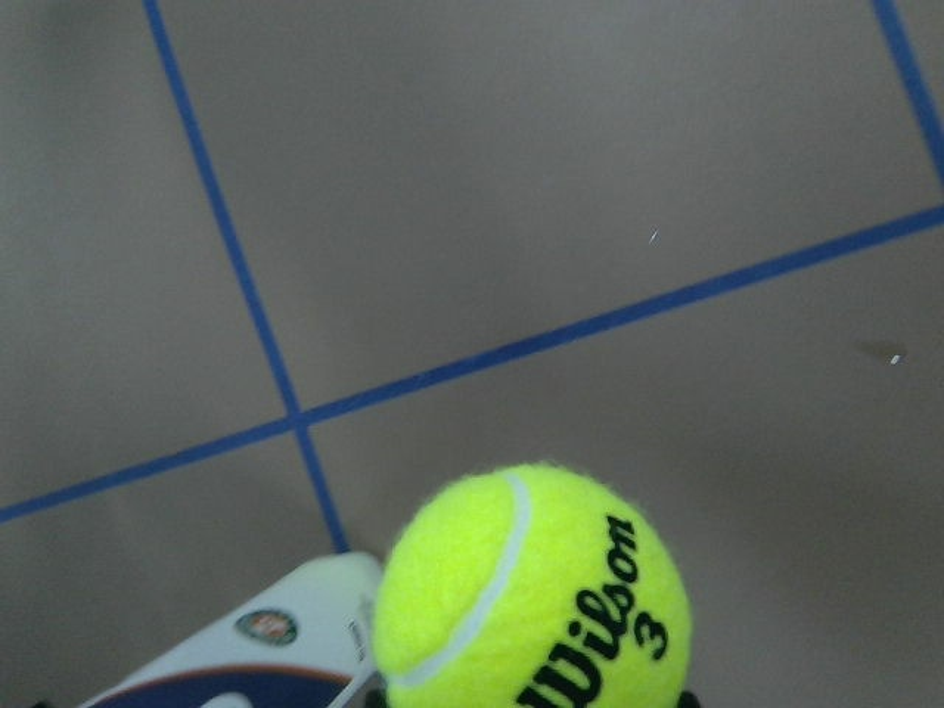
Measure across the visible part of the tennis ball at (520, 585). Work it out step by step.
True size ≈ 6.1 cm
Opposite edges: (381, 585), (682, 585)
Size in the image = 682 - 381 = 301 px
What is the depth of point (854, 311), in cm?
36.1
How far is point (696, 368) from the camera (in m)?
0.381
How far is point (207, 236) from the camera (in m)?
0.445
